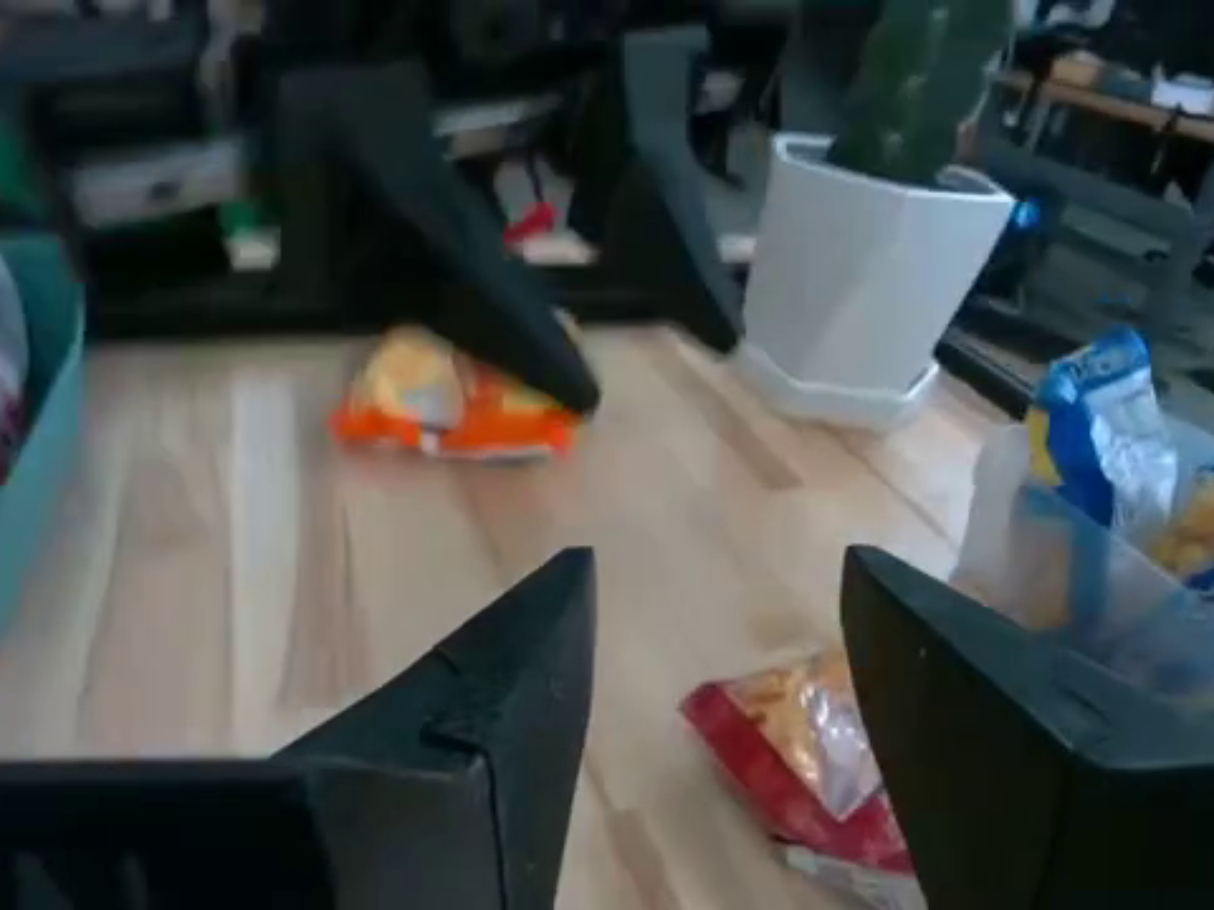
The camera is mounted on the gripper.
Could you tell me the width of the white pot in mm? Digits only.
113
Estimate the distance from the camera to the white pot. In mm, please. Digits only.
419
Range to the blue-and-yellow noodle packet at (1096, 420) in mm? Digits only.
310
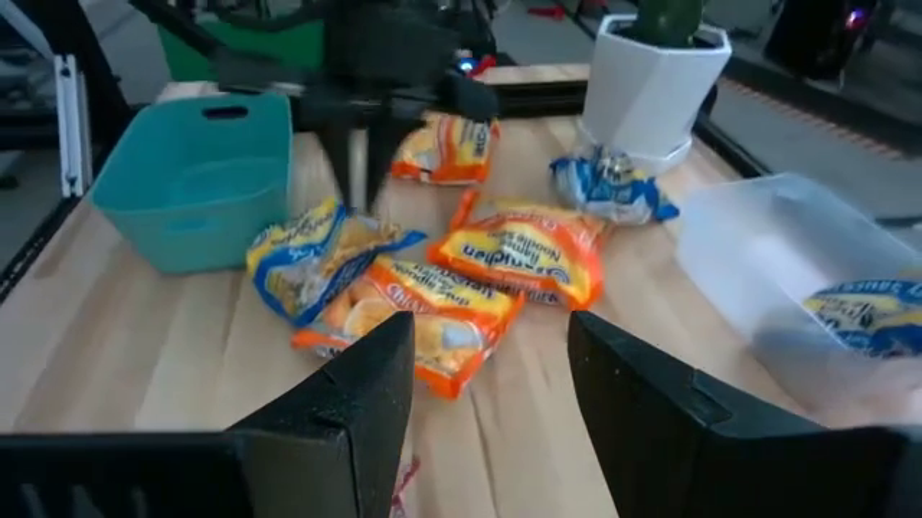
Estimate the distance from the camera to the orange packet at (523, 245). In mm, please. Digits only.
387
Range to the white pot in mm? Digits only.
457
